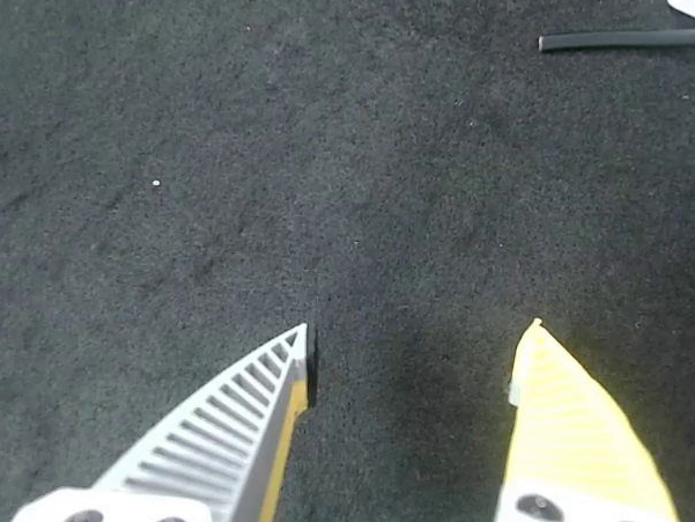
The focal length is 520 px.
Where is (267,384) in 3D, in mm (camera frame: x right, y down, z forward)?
(-16, 26, 108)

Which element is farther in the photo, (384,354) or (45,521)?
(384,354)

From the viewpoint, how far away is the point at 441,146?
171 mm

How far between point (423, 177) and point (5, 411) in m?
0.15

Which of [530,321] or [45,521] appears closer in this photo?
[45,521]

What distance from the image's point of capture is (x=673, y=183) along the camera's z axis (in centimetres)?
16.5

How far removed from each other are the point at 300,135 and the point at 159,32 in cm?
6.3

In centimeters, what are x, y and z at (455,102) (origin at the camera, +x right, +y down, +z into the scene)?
(3.5, -5.2, 17.3)

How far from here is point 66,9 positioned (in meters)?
0.19

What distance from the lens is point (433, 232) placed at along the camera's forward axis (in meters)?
0.17

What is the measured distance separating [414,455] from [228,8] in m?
0.16

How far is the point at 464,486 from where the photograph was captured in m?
0.15

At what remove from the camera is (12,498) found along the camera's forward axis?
15.9 centimetres

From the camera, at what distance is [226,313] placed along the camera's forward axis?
165 millimetres

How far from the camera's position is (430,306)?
0.16 meters

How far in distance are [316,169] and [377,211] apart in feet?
0.08

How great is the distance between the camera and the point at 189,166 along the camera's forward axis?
0.17 meters

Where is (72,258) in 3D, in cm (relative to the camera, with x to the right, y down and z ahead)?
(-9.0, -0.1, 17.1)

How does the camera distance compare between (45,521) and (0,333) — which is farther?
(0,333)

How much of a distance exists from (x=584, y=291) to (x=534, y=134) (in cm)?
5.2

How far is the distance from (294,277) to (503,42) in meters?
0.10
